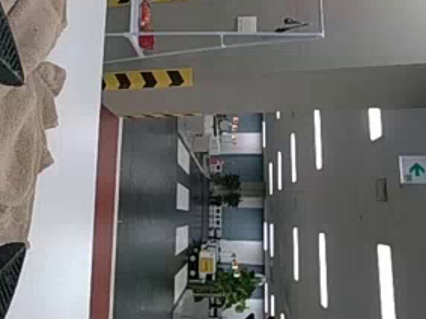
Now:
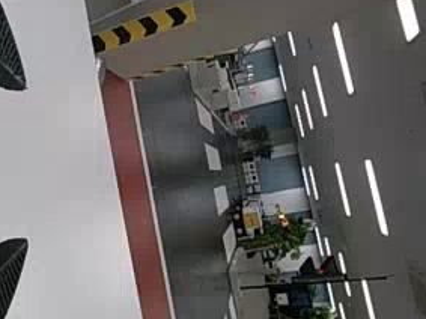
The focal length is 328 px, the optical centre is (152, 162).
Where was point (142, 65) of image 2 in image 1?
[135, 108]
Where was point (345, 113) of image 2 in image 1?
[311, 185]
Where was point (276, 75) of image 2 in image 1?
[258, 131]
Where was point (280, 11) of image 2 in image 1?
[266, 95]
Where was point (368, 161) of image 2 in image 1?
[321, 234]
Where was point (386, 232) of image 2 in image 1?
[325, 304]
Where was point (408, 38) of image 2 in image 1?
[372, 138]
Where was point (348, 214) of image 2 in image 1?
[296, 278]
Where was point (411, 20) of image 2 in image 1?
[377, 125]
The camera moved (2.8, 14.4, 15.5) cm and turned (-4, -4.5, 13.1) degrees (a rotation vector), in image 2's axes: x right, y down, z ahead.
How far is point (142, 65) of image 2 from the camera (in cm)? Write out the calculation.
Same point in image 1: (135, 108)
Lens distortion: small
Corrected for the turn = (135, 108) rotated by (4, 4.5, -13.1) degrees = (146, 87)
Disparity in y = 87 − 65 = 22 px
Pixels from centre = 87 − 162 = -75 px
Depth = (focal length × move down − pixels from centre × move ahead) ÷ disparity = (328 × 14.4 − (-75) × 15.5) ÷ 22 = (4723.2 − (-1162.5)) ÷ 22 = 5885.7 ÷ 22 = 267.5 cm
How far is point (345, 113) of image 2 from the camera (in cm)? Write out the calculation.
Same point in image 1: (311, 185)
Lens distortion: small
Corrected for the turn = (311, 185) rotated by (4, 4.5, -13.1) degrees = (343, 121)
Disparity in y = 121 − 113 = 8 px, too small to triangulate
Depth ≈ 624.4 cm
